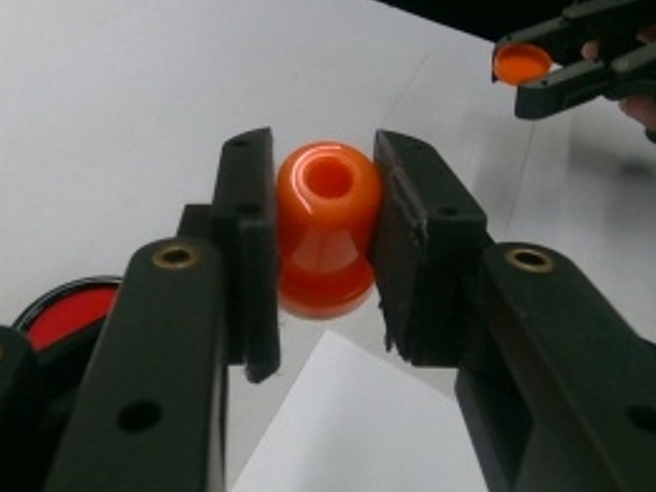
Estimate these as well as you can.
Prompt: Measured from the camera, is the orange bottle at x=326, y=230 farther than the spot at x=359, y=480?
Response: No

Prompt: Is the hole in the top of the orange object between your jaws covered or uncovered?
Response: The hole in its top is uncovered.

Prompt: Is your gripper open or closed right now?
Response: My gripper is partly open, with its jaws on either side of an orange object.

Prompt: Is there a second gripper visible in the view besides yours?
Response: Yes, another dark gripper is visible at the top right.

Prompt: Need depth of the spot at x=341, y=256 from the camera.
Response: Roughly 10.0cm

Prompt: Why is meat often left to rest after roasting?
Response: To help it keep its juices.

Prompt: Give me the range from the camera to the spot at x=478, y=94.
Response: Roughly 40.9cm

